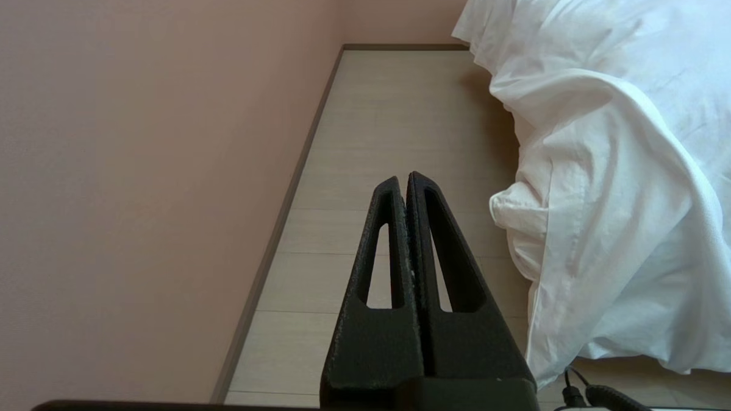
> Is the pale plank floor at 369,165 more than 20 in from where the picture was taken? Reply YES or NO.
YES
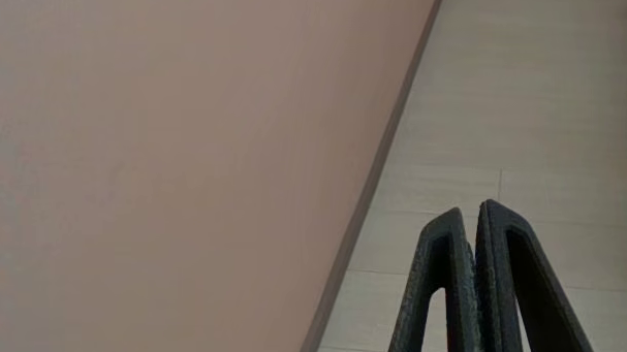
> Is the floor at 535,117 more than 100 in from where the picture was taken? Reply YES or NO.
NO
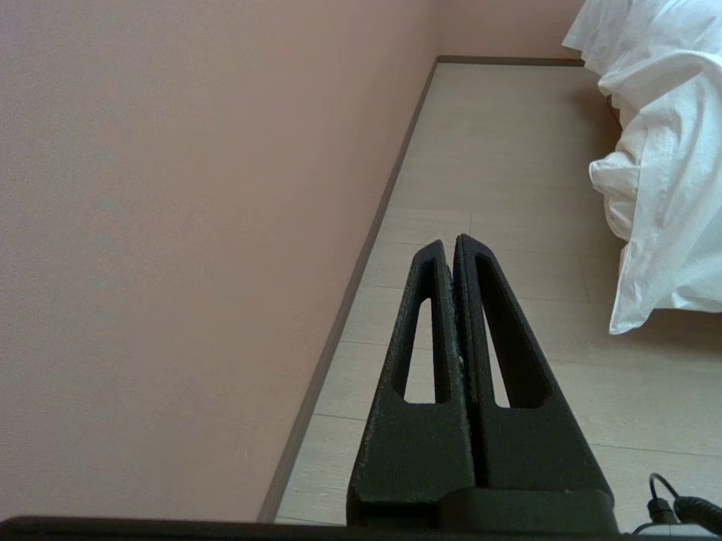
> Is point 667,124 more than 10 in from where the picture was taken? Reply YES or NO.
YES
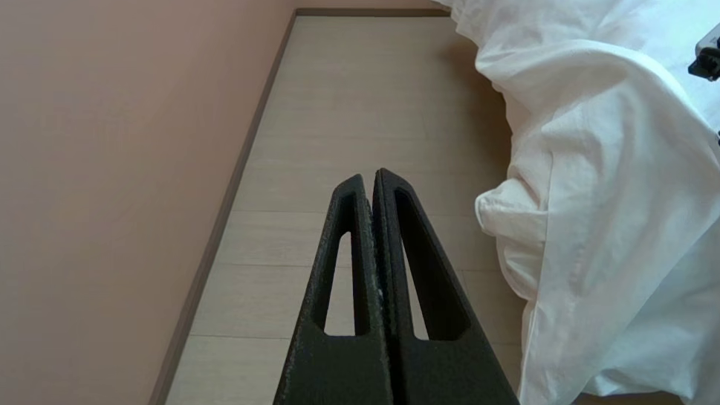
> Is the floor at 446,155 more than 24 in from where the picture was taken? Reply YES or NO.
YES
